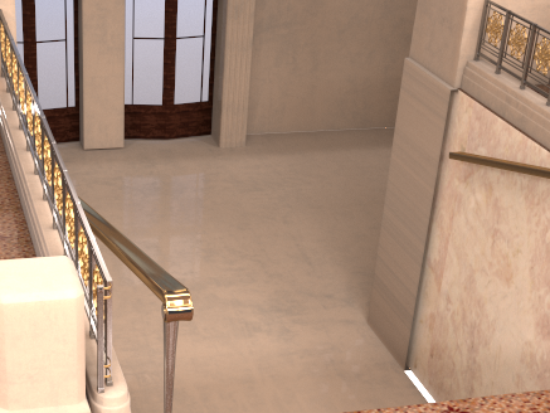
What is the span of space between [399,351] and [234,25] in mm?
6838

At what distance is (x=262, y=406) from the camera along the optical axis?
10.8 metres

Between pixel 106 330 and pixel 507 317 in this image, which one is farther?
pixel 507 317

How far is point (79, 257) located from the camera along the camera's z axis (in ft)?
18.2

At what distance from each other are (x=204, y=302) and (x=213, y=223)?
89.4 inches

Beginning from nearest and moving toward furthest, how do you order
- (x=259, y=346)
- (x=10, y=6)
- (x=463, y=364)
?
(x=10, y=6) < (x=463, y=364) < (x=259, y=346)

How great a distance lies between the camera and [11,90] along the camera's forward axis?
8.49m

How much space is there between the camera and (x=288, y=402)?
10932mm

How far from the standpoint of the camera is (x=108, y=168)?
54.0 ft

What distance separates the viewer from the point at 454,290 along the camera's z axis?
10.7 meters

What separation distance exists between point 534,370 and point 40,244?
185 inches

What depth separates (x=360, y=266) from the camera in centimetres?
1396

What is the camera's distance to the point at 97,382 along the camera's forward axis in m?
4.93

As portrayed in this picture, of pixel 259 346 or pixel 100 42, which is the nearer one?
pixel 259 346

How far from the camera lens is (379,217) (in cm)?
1544

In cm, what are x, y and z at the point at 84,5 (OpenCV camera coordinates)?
(-271, -282, 1619)

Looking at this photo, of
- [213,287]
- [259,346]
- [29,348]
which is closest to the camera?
[29,348]

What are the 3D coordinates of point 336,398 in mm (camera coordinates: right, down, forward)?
(626, 1913, 11068)

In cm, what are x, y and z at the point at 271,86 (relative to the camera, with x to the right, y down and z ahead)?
(-8, -186, 1803)

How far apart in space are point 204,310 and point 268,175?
438 centimetres

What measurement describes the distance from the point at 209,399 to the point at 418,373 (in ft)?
7.34

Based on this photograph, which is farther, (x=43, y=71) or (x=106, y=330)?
(x=43, y=71)

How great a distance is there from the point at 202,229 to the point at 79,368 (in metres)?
9.87
